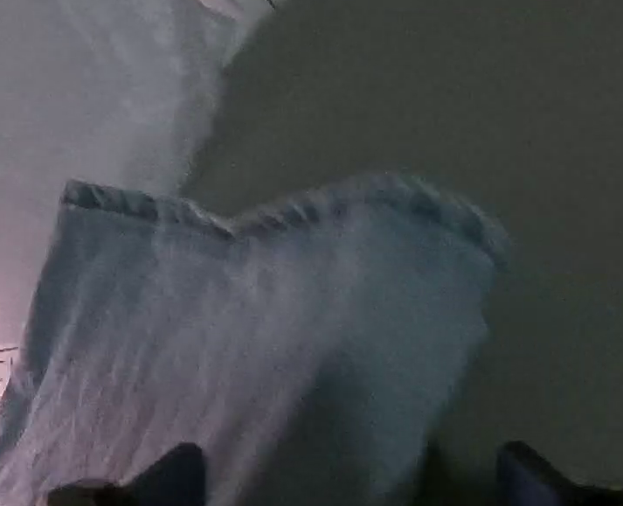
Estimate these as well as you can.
Say how far point (486, 88) is from point (455, 429). Measure in cm. A rough figure will do. Don't use digits.
twenty centimetres
How far does point (543, 172) lie from the point of view of this shot in cm? A rough figure will do. Don't use digits.
twenty-nine centimetres
What's the range from the camera to point (541, 129) in cm? A rough figure will do. Don't use digits.
thirty-one centimetres
